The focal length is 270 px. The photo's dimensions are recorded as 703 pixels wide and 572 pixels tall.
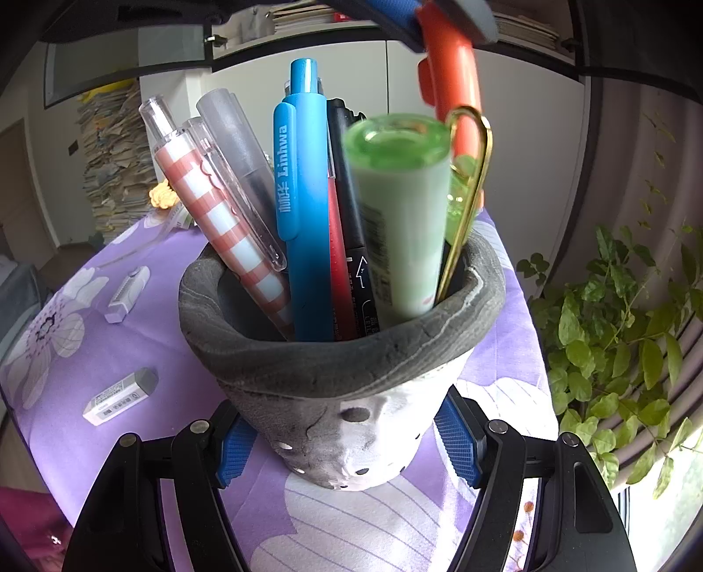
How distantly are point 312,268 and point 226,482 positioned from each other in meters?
0.069

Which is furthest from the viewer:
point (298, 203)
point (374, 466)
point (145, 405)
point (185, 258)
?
point (185, 258)

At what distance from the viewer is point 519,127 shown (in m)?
0.463

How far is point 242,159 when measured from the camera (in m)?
0.056

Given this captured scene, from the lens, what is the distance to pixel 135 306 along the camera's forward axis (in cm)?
20.0

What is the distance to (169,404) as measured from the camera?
130 mm

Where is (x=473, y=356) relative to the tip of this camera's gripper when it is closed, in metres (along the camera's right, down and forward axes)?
(0.074, -0.003, 0.022)

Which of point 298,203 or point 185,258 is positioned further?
point 185,258

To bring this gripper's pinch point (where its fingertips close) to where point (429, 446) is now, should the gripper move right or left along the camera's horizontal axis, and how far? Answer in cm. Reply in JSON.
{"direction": "right", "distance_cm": 3.7}

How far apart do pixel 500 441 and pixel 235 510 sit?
11.4cm

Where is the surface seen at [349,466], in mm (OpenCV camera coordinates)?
(0, 51, 73)

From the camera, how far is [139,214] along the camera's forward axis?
95.1 cm

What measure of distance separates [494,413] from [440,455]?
39 mm

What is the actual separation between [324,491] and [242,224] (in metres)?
0.110

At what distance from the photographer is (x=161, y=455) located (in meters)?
0.061

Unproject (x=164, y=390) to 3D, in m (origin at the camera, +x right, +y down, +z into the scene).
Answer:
(-0.117, 0.057, 0.137)

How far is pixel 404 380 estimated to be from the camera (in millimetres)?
43

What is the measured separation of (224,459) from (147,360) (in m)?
0.140

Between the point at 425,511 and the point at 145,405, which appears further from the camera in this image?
the point at 145,405

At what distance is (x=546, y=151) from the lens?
0.475 meters

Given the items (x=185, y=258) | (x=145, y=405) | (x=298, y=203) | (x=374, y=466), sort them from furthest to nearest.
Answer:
(x=185, y=258) > (x=145, y=405) > (x=374, y=466) > (x=298, y=203)

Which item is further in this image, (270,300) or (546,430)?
(546,430)

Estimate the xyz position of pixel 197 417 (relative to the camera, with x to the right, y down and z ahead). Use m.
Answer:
(-0.086, 0.065, 0.126)

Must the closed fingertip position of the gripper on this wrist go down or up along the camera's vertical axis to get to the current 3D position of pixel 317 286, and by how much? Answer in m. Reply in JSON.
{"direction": "up", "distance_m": 0.040}

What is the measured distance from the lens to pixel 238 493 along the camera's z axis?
0.096 meters

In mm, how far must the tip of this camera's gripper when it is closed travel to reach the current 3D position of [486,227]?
245

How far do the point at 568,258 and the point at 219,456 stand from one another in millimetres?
934
